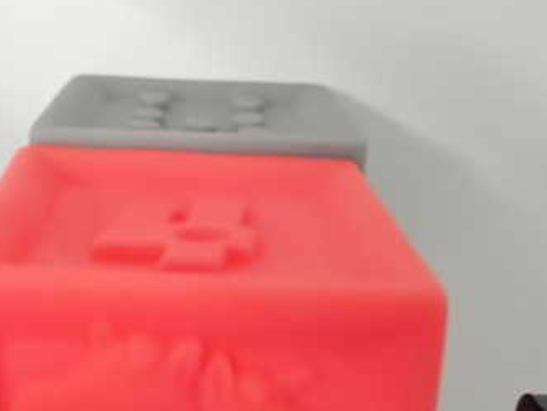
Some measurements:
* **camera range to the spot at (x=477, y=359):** 20.8 centimetres.
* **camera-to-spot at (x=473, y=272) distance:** 20.1 centimetres.
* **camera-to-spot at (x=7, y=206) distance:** 10.2 centimetres.
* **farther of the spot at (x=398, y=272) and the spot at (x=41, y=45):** The spot at (x=41, y=45).
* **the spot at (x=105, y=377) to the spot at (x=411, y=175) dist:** 12.1 centimetres.
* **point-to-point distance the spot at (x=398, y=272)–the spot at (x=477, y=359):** 12.7 centimetres.
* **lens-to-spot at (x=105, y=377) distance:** 8.4 centimetres.
